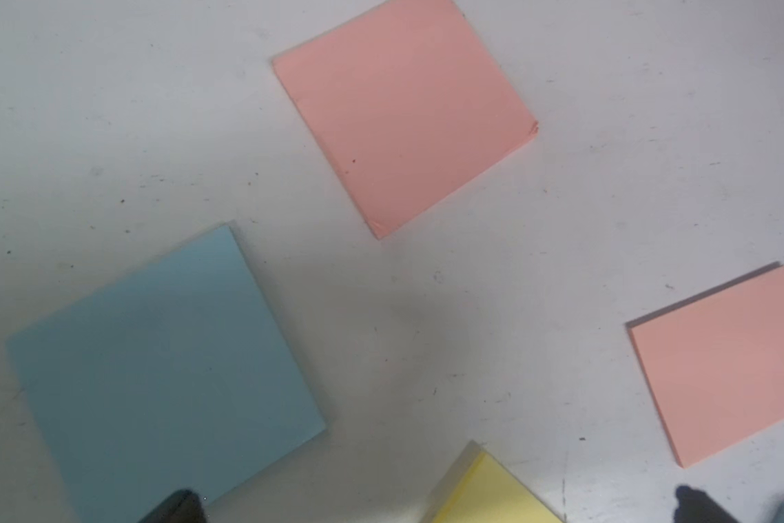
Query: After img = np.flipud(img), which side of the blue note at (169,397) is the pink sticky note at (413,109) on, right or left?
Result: Right.
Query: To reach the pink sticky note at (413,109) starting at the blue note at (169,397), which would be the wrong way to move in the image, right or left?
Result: Left.
